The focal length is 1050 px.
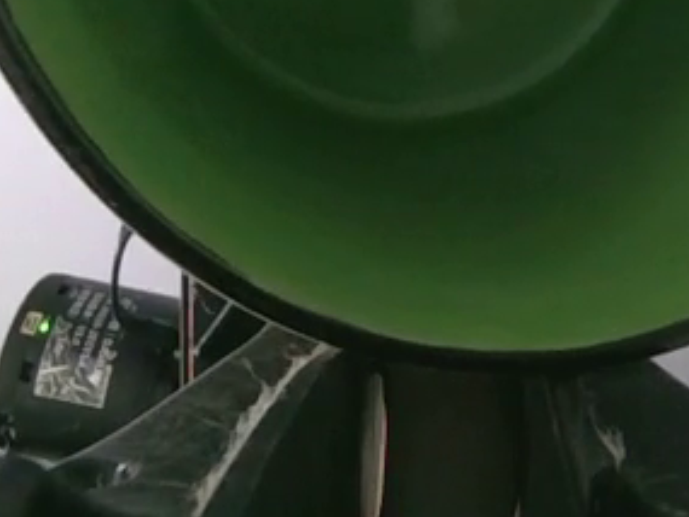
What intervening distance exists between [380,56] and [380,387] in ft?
0.158

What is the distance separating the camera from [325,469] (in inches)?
3.82

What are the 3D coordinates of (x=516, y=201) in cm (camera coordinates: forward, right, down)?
(12.5, 2.1, -0.7)

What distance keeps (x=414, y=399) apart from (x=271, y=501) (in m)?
0.051

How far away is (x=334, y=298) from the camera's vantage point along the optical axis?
97 millimetres

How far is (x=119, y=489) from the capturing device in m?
0.074

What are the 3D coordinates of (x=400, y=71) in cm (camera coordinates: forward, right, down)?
(14.4, 0.8, -2.6)

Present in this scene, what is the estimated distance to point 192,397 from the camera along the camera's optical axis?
93 millimetres

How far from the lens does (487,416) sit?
0.384 feet

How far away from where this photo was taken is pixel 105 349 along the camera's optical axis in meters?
0.320

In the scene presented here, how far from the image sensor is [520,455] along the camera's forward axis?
119 mm

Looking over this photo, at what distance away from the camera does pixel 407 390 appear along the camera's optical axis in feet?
0.385

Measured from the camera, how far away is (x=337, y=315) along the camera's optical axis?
0.094 meters

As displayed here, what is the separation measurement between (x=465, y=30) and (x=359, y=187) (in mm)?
31

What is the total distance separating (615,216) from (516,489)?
0.108ft

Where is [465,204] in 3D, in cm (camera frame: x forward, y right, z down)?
(12.7, 1.5, -0.7)
